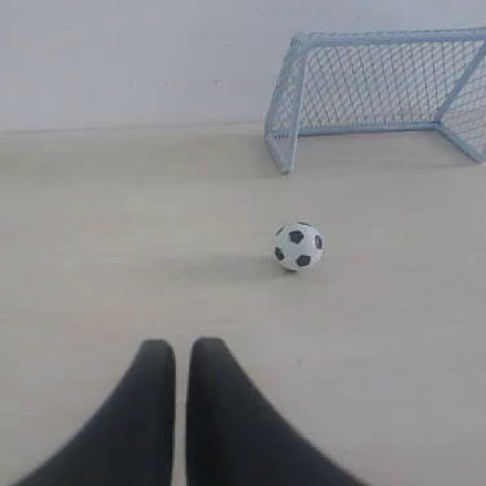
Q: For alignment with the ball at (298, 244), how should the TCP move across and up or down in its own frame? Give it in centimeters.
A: The gripper should go 7.8 centimeters to the right and 8.1 centimeters down.
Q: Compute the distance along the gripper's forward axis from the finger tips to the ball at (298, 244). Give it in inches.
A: 12.3 inches in the pointing direction.
